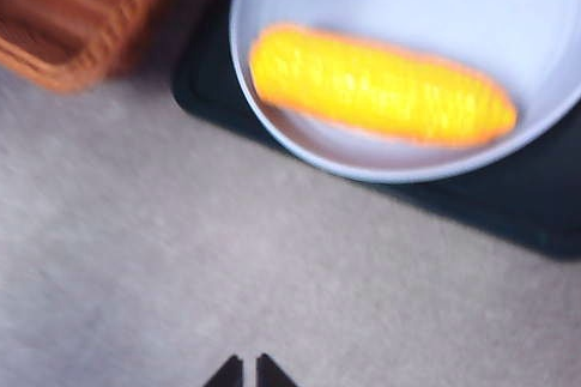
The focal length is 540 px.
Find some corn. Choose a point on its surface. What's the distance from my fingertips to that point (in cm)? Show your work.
Where the fingertips would meet: pixel (251, 371), depth ≈ 12.3 cm
Corn: pixel (379, 88), depth ≈ 26.1 cm
Ahead = object depth - fingertip depth = 26.1 - 12.3 = 13.8 cm
Right of the fingertips ≈ 6.3 cm
Down from the fingertips ≈ -10.4 cm
Distance = √(ahead² + right² + down²) = √(13.8² + 6.3² + (-10.4)²) = 18.4 cm
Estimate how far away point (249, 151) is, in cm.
32.7
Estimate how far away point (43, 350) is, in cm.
35.0
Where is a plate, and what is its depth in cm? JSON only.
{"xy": [533, 20], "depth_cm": 27.9}
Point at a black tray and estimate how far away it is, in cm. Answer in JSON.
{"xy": [550, 198], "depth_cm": 26.4}
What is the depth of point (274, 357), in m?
0.297
